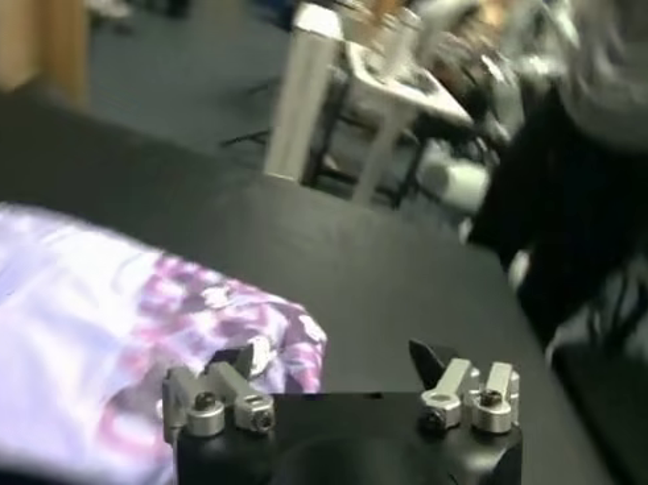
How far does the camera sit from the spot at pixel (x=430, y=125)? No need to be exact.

That's 228 centimetres.

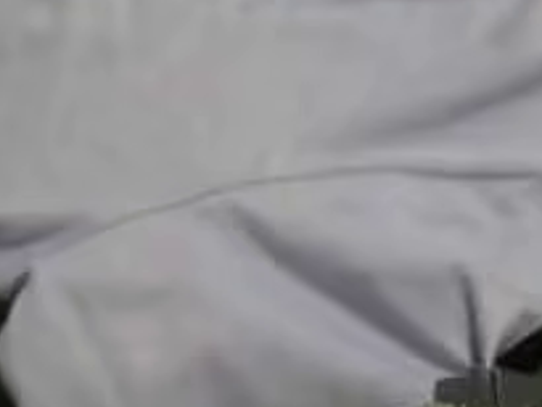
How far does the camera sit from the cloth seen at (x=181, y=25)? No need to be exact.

That's 37 centimetres.

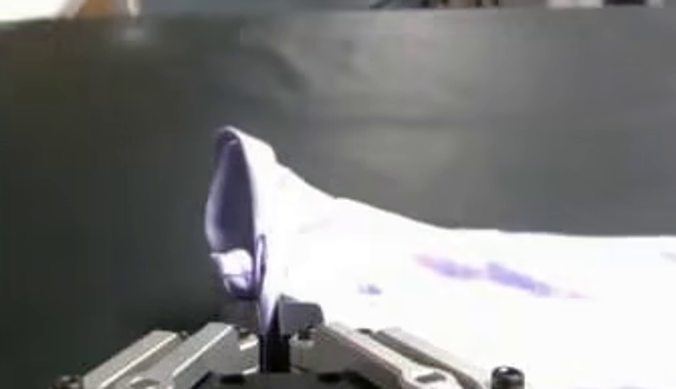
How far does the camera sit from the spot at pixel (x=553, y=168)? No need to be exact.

That's 41 centimetres.

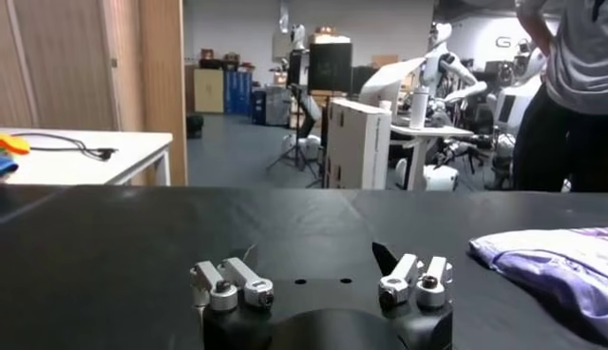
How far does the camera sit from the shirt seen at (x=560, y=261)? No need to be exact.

That's 35 centimetres.

